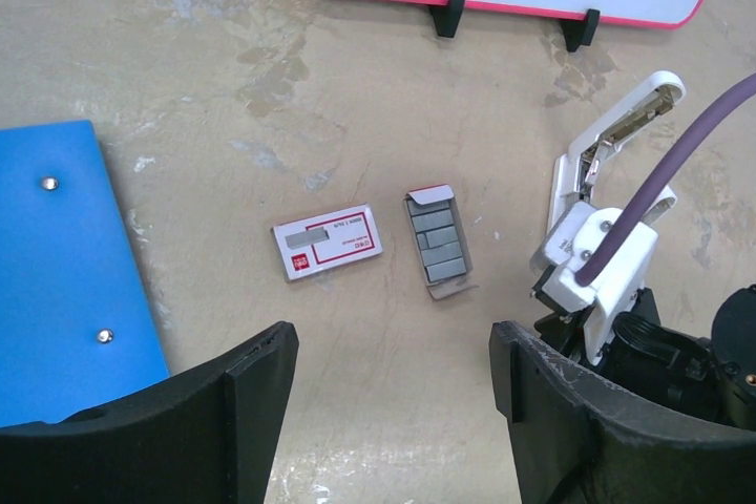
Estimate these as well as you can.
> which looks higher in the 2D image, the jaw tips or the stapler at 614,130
The stapler at 614,130.
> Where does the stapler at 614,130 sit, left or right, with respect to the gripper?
Right.
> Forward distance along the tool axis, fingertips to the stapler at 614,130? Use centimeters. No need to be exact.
24 centimetres.
